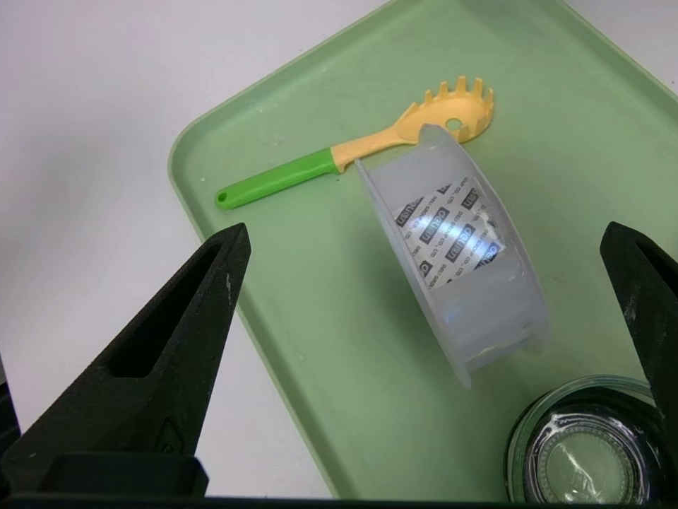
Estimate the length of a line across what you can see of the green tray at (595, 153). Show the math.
Physical size ≈ 27.4 cm
Edges: (272, 376), (636, 64)
Size in pixels = √((636 - 272)² + (376 - 64)²) = 479 px
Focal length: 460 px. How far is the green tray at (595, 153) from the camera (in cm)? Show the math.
Distance from the camera = focal length × physical size / size in pixels = 460 × 27.4 / 479 = 26.3 cm
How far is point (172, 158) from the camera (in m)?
0.29
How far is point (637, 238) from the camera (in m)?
0.11
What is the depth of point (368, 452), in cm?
22.4
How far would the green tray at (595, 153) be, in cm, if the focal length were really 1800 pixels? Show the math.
Distance from the camera = focal length × physical size / size in pixels = 1800 × 27.4 / 479 = 103.0 cm
